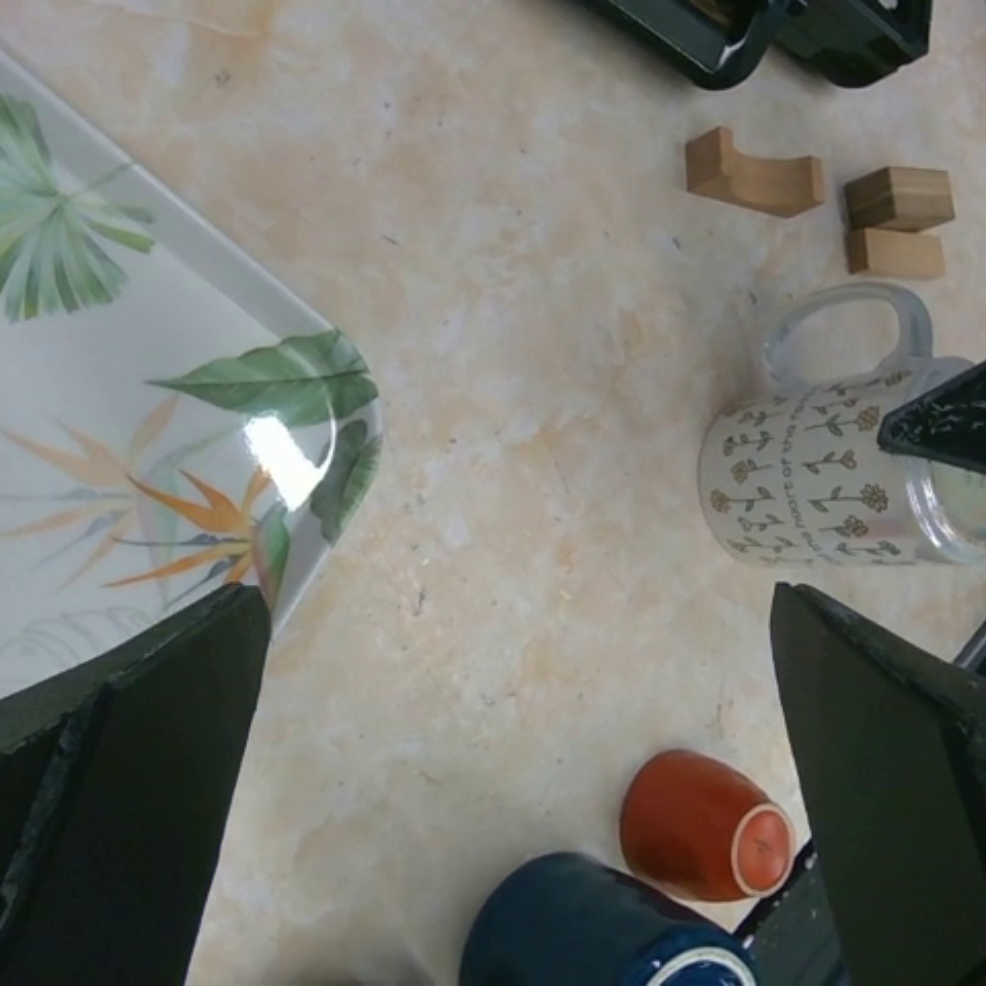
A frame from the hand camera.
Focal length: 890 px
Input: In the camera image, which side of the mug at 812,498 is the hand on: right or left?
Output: left
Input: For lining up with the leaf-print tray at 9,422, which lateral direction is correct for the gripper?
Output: left
